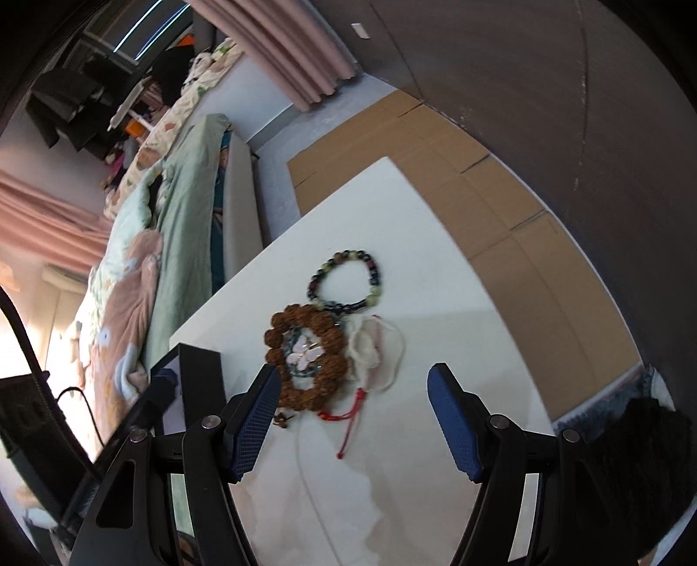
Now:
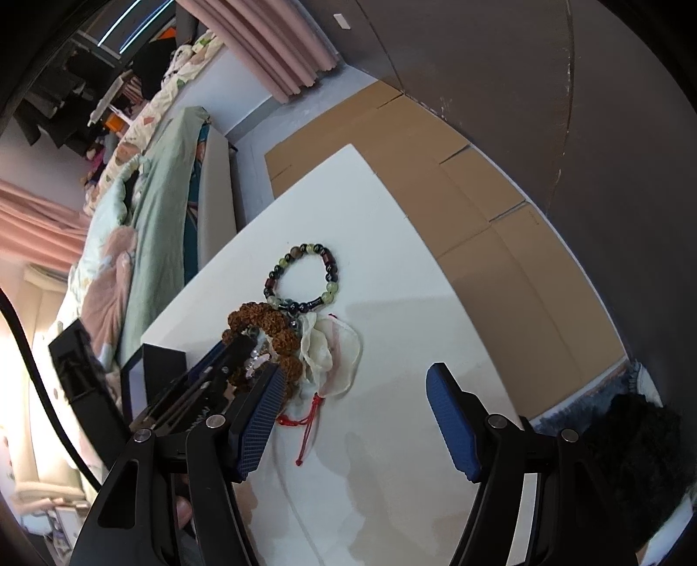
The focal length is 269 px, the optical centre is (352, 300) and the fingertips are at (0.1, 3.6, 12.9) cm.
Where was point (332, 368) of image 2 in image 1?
[378, 365]
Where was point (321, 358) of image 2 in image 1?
[367, 355]
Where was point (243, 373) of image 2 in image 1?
[287, 370]
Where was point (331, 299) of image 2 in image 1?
[375, 301]
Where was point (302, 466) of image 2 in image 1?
[343, 459]
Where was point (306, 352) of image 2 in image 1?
[355, 349]
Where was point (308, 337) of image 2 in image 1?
[355, 336]
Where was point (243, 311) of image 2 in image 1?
[289, 312]
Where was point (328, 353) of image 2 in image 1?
[374, 351]
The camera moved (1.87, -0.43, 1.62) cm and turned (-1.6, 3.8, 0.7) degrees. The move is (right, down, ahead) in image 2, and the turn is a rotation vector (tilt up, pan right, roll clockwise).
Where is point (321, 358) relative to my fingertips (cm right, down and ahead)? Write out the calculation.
Match in image 1: (367, 355)
Lens distortion: small
Without the rotation = (367, 355) rotated by (1.6, -3.8, -0.7) degrees = (350, 347)
Disparity in x = 350 - 321 = 29 px
Pixels from centre = 350 - 352 = -2 px
Depth = (focal length * move right - pixels from centre * move ahead) / disparity = (269 * 1.87 - (-2) * 1.62) / 29 = (503.03 - (-3.24)) / 29 = 506.27 / 29 = 17.5 cm
Right of the camera = (x - centre x) * depth / focal length = (321 - 352) * 17.5 / 269 = -2.0 cm
Down from the camera = (y - centre y) * depth / focal length = (358 - 300) * 17.5 / 269 = 3.8 cm
From the fingertips = (right, down, depth) - fingertips = (-2.0, 3.8, 17.5) - (0.1, 3.6, 12.9) = (-2.1, 0.2, 4.6) cm
Would the fingertips close on that exact spot? no
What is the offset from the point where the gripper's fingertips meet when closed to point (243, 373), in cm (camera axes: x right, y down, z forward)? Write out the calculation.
Match in image 1: (287, 370)
Lens distortion: too large to triangulate
Depth by eye ~ 19.9 cm
Right of the camera ~ -8.8 cm
Down from the camera ~ 5.9 cm
From the fingertips = (right, down, depth) - fingertips = (-8.8, 5.9, 19.9) - (0.1, 3.6, 12.9) = (-8.9, 2.3, 7.0) cm
Would the fingertips close on that exact spot? no
